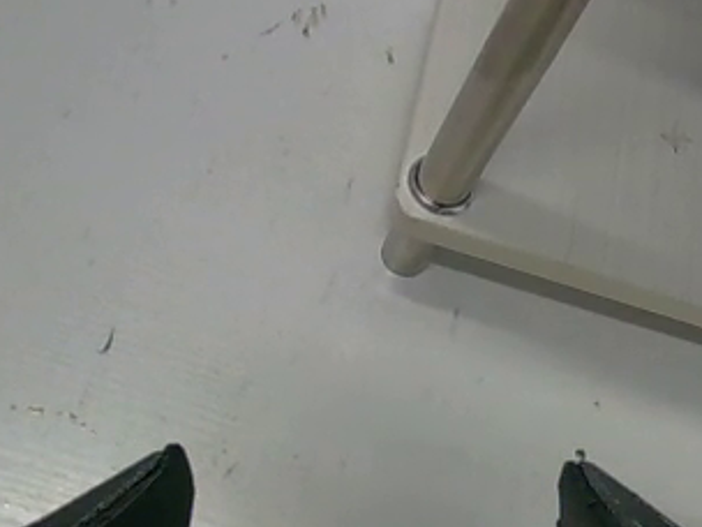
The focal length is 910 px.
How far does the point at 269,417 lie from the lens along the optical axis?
410 millimetres

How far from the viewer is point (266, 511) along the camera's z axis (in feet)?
1.280

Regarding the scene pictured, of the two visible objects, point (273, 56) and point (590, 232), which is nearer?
point (590, 232)

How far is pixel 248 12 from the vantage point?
0.509 m

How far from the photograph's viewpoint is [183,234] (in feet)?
1.450

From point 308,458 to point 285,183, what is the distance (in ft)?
0.466

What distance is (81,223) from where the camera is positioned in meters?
0.435

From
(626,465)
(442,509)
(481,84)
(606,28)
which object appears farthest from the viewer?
(606,28)

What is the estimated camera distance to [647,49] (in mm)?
469

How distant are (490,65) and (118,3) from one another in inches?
9.70

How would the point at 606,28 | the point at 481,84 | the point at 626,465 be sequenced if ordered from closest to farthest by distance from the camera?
the point at 481,84, the point at 626,465, the point at 606,28

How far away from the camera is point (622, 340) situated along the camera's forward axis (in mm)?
465

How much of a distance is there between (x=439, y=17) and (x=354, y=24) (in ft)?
0.272

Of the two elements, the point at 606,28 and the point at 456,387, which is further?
the point at 606,28

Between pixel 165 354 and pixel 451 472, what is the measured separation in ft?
0.467

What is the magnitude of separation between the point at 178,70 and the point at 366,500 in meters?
0.240

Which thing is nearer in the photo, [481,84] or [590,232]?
[481,84]

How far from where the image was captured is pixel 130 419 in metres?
0.397

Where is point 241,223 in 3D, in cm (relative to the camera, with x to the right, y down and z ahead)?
(-5.3, -1.9, 45.1)

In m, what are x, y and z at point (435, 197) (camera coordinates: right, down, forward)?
(0.037, -0.028, 0.396)

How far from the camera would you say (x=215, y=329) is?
0.424 meters

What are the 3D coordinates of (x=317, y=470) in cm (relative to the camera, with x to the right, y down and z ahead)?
(-1.5, 9.3, 40.3)

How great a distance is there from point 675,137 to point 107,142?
0.278 m
